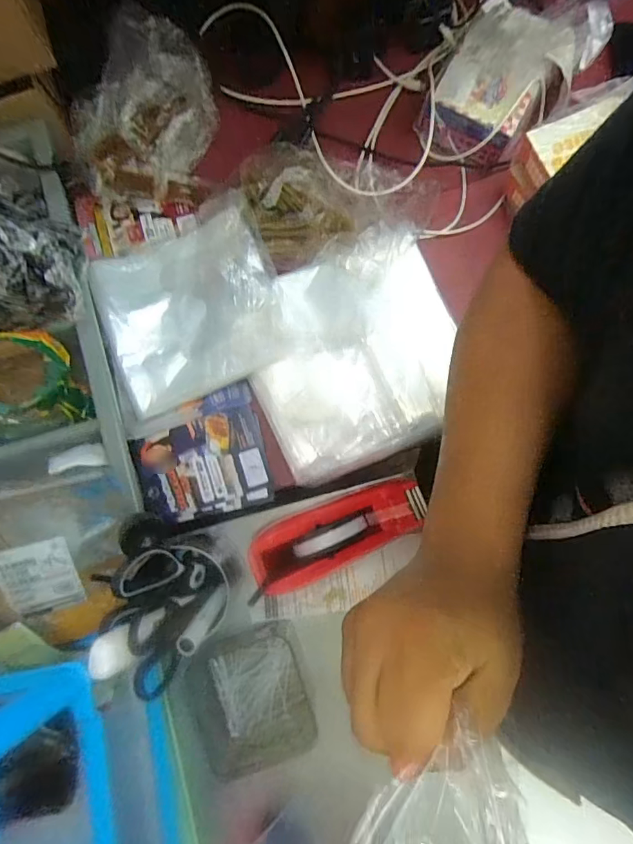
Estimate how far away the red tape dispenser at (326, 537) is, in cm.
52.1
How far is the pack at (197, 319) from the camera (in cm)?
56.6
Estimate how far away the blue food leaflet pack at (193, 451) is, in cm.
56.2
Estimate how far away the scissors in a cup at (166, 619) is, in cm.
46.1
